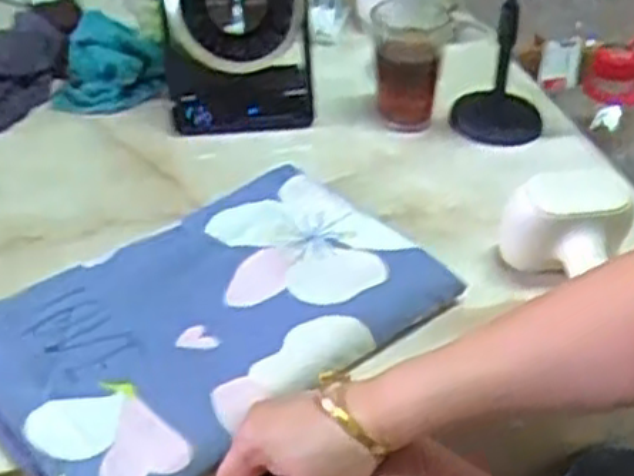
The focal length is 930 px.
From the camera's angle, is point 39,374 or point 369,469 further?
point 39,374

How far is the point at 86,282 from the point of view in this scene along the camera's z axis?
0.818 meters

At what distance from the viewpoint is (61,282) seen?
808 millimetres

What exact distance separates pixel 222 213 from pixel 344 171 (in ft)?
0.580

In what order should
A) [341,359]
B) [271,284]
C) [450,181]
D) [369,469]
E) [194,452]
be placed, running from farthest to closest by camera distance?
1. [450,181]
2. [271,284]
3. [341,359]
4. [194,452]
5. [369,469]

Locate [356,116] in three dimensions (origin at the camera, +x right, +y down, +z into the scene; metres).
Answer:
(0.047, -0.143, 1.102)

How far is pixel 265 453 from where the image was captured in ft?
1.951

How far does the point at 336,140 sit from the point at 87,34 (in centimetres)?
29.5

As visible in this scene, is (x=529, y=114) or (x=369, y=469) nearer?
(x=369, y=469)

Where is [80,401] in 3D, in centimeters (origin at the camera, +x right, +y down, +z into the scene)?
(-17.5, 12.1, 70.4)

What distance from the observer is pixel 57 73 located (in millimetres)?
1108

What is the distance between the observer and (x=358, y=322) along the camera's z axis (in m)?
0.778

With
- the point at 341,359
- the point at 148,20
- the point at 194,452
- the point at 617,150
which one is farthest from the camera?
the point at 617,150

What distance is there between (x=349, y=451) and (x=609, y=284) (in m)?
0.192

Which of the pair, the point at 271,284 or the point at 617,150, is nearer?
the point at 271,284

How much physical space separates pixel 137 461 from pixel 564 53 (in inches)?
46.53

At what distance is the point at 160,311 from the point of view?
2.610ft

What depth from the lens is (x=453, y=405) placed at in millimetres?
564

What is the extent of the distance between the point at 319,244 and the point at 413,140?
0.813 ft

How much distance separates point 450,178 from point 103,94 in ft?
1.381

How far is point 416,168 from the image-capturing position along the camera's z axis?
3.299 ft

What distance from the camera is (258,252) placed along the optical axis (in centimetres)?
85.7

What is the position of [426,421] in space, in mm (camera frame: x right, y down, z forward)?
(68, 113, 570)
